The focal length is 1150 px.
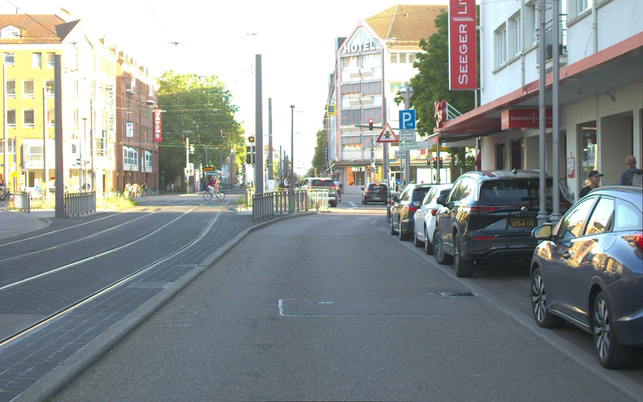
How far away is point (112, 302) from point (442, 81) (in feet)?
172

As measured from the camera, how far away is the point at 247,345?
10718mm

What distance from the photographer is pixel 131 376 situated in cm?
904

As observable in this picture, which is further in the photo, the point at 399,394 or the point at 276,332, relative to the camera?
the point at 276,332

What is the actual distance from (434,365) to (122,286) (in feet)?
25.0

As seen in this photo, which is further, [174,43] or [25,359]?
[174,43]

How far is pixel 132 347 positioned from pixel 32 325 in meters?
1.54

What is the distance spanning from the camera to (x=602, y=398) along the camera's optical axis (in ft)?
27.4

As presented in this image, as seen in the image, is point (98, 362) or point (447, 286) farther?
point (447, 286)

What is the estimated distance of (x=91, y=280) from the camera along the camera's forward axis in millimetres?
16987

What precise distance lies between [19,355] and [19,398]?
205 cm

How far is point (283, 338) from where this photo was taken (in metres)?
11.2

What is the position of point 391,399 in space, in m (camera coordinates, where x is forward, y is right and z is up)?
(8.15, 0.52, -1.43)

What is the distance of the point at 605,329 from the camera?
946 centimetres

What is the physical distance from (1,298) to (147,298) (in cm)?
191

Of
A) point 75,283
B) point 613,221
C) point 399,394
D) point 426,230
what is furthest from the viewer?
point 426,230

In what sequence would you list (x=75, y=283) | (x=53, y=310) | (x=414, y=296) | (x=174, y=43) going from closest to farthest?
(x=53, y=310) → (x=414, y=296) → (x=75, y=283) → (x=174, y=43)

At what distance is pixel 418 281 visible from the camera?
17.6 m

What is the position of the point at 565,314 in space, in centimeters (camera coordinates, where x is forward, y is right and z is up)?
(1115, 239, -113)

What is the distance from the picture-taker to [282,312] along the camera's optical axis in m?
13.4

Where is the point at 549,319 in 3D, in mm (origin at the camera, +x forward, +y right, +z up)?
(11665, 2341, -1236)

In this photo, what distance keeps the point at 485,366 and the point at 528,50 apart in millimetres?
28565

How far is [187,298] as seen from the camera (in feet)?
49.2
